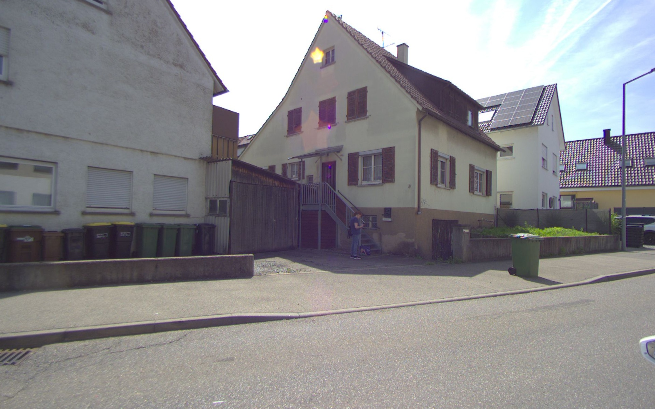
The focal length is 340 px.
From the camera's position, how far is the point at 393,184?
12.8m

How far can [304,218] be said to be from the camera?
14438 millimetres

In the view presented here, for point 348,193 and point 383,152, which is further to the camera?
point 348,193

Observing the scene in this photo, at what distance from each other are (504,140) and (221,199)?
1789cm

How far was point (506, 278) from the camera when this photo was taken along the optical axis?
8.30 m

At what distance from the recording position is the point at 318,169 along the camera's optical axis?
1397cm

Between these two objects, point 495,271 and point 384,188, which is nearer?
point 495,271

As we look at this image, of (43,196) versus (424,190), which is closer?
(43,196)

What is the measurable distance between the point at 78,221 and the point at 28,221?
107 centimetres

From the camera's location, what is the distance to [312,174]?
625 inches

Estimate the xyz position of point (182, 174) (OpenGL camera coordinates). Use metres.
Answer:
(-5.15, 1.03, -12.04)

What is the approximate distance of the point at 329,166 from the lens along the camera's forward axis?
51.0 feet

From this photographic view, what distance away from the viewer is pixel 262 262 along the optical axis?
1016 cm

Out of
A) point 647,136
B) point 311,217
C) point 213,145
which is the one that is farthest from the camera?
point 647,136

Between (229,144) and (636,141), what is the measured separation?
34030 millimetres

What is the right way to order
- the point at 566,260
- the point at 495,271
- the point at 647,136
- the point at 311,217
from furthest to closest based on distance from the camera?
the point at 647,136, the point at 311,217, the point at 566,260, the point at 495,271

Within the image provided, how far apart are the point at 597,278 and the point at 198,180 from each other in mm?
12652

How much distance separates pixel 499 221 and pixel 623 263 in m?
8.39

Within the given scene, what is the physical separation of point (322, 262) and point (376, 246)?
11.3ft

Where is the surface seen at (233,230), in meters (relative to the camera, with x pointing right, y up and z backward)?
(-3.33, -0.88, -12.01)

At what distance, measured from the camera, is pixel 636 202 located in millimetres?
26360

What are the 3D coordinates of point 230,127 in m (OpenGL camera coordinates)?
(-3.97, 3.04, -13.79)

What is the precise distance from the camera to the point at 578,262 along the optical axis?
1055cm
